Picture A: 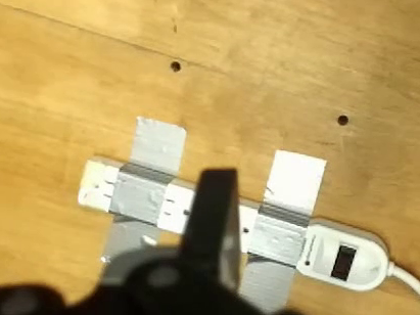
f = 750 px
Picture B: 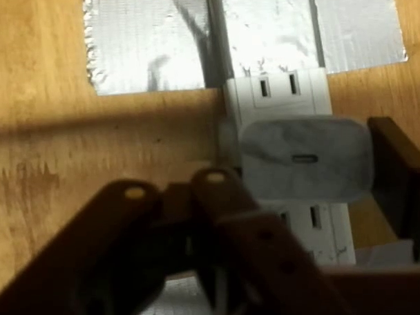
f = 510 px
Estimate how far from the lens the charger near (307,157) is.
about 163 mm
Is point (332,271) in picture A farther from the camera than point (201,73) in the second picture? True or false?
true
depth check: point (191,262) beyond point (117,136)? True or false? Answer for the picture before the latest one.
false
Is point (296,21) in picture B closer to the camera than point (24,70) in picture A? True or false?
true
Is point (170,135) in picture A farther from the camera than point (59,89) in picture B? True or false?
true
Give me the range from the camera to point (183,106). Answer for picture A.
about 707 mm
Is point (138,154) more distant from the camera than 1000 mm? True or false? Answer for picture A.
false
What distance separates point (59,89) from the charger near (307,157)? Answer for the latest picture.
about 130 mm
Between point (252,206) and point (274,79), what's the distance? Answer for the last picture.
about 113 mm
